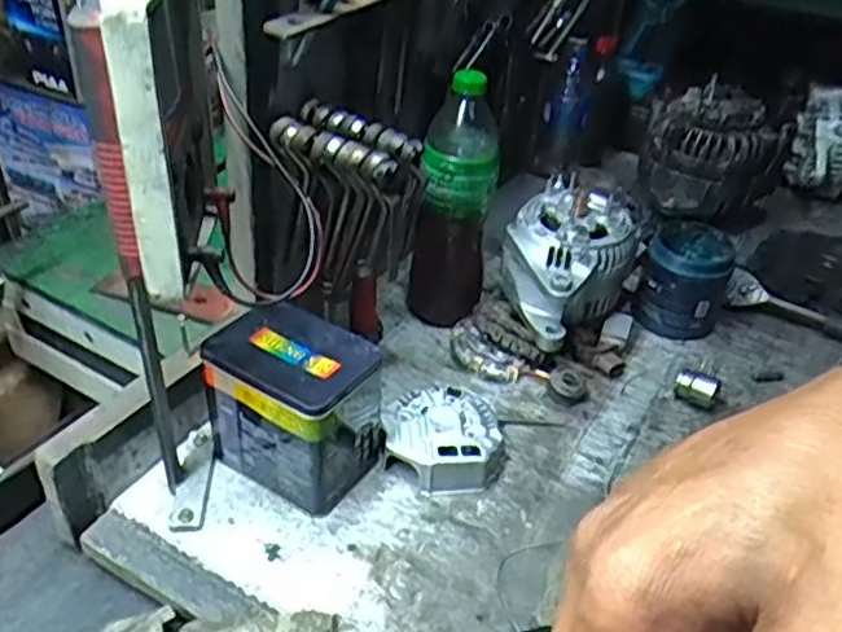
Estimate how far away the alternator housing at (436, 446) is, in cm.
70.8
